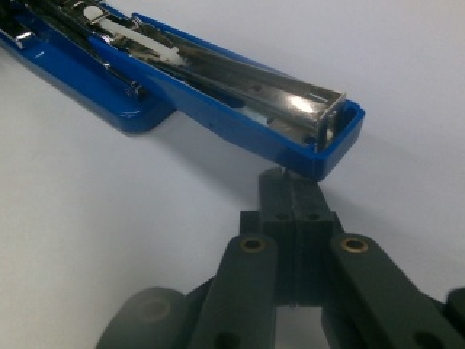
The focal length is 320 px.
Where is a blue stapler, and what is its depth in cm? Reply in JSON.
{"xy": [138, 69], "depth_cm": 12.0}
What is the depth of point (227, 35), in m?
0.18
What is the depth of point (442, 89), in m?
0.15
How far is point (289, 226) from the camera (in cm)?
7.4
